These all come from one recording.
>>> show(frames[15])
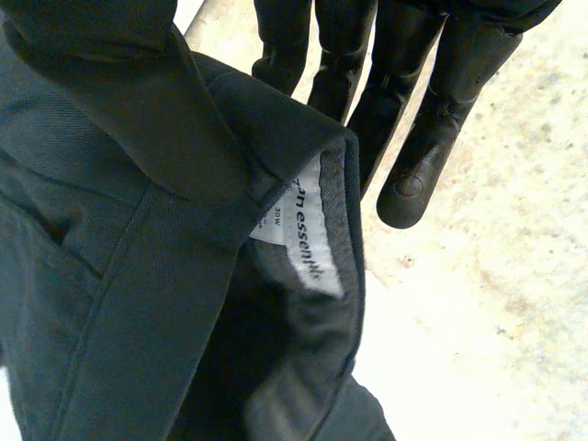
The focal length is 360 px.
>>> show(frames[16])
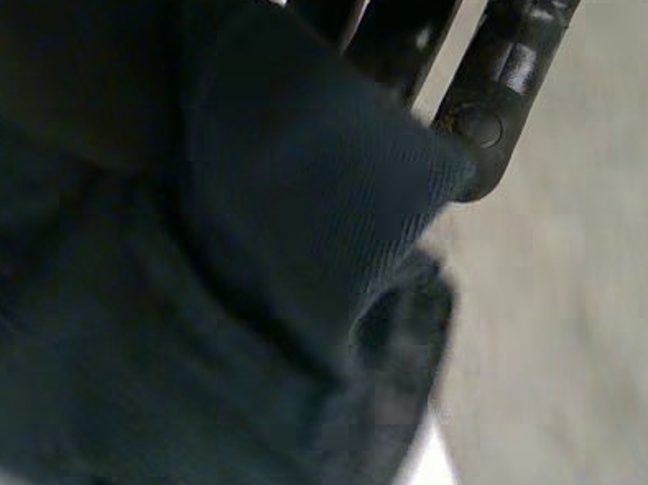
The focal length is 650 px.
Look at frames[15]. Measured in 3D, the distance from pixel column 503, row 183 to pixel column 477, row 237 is 10.6 centimeters.
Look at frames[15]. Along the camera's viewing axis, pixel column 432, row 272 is 69.7 centimeters out.
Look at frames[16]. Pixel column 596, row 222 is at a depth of 58.3 centimeters.
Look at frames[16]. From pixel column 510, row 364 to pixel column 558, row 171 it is 18.0 centimeters.
